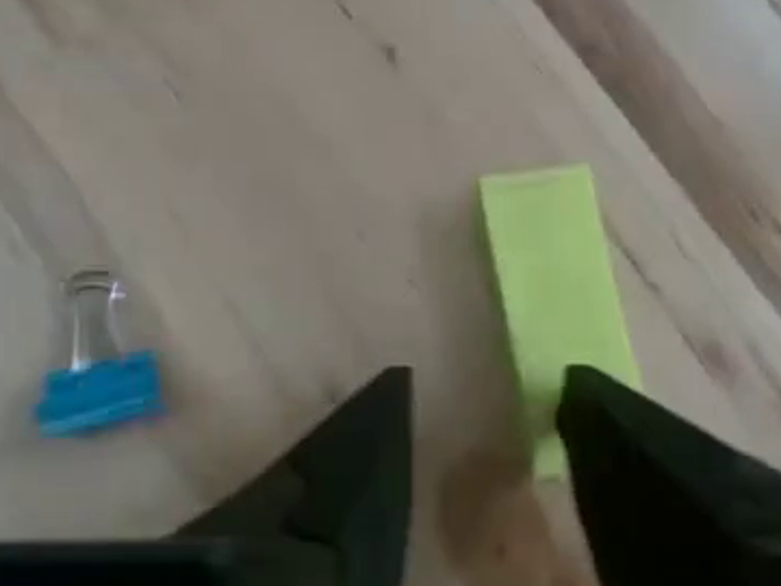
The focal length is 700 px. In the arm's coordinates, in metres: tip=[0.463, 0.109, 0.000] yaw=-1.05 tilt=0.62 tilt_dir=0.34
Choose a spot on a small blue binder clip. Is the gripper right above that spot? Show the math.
Small blue binder clip: pixel (100, 391)
Spot straight below the gripper: (494, 396)
Gap right in the picture ≈ -0.059 m
Gap up in the picture ≈ 0.000 m
Picture right, in the arm's axes = (cos(yaw), sin(yaw)) = (cos(-1.05), sin(-1.05)) = (0.498, -0.867)
Picture up, in the arm's axes = (-sin(yaw), cos(yaw)) = (0.867, 0.498)
Move = gap right × picture right + gap up × picture up = -0.059 × (0.498, -0.867) + 0.000 × (0.867, 0.498) = (-0.029, 0.051) m
New position = tip + move = (0.463, 0.109) + (-0.029, 0.051) = (0.434, 0.160) m
Distance to move = √((-0.029)² + 0.051²) = 0.059 m
Lined up (within 0.02 m)? 0.059 ≥ 0.02, so no
